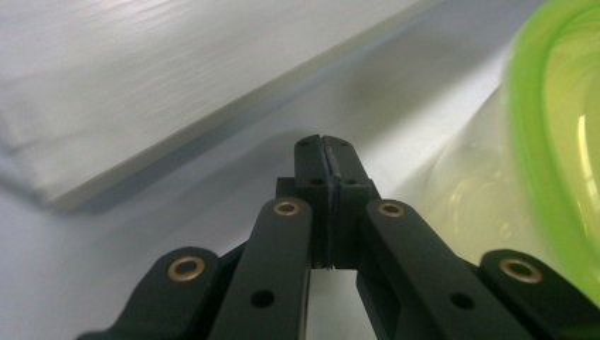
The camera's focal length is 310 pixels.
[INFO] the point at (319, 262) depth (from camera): 8.2 cm.
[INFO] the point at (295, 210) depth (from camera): 7.5 cm.
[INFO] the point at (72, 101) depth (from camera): 9.2 cm.
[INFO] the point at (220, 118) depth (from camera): 10.4 cm.
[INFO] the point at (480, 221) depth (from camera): 10.8 cm.
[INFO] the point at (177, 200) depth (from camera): 10.1 cm.
